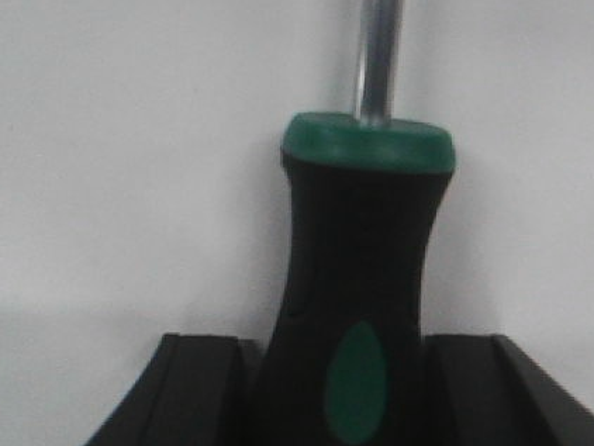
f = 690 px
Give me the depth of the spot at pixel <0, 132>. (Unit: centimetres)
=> Approx. 11.3 cm.
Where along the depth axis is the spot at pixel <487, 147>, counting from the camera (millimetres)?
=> Approx. 112 mm.
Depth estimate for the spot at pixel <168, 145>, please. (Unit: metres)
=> Approx. 0.113 m.
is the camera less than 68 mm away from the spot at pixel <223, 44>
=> No.
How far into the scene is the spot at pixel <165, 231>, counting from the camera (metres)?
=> Approx. 0.115 m.
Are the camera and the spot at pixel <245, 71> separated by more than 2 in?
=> Yes.
